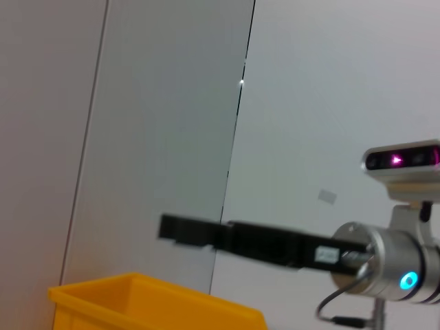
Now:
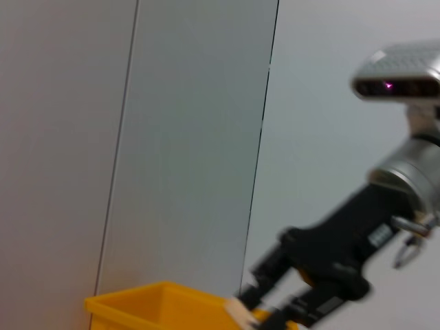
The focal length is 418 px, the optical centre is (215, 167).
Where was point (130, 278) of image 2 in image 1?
[98, 269]
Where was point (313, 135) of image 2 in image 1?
[285, 132]
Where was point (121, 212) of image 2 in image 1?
[89, 202]
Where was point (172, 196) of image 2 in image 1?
[143, 188]
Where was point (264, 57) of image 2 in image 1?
[239, 53]
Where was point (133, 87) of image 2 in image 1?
[104, 76]
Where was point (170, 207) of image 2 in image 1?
[141, 199]
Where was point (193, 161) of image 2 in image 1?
[165, 153]
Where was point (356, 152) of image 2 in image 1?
[327, 150]
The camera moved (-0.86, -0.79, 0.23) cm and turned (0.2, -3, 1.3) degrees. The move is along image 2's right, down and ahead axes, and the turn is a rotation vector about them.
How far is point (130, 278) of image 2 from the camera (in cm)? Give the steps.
Same point in image 1: (98, 269)
Lens distortion: small
With the camera's turn undone = (98, 269) rotated by (-0.2, 3, -1.3) degrees = (124, 272)
Disparity in x = 124 − 130 = -6 px, too small to triangulate
Depth ≈ 52.9 cm
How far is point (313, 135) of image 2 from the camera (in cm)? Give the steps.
Same point in image 1: (285, 132)
Lens distortion: small
With the camera's turn undone = (285, 132) rotated by (-0.2, 3, -1.3) degrees = (307, 131)
Disparity in x = 307 − 313 = -6 px, too small to triangulate
Depth ≈ 79.0 cm
